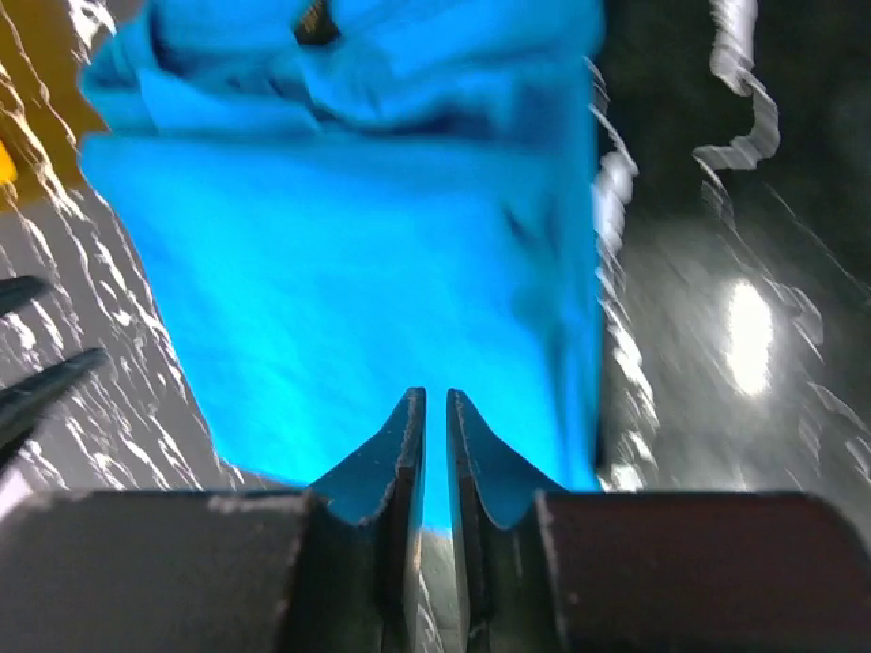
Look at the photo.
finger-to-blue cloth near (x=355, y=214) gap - 6.6 centimeters
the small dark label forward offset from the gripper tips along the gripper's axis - 11.8 centimeters
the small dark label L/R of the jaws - left
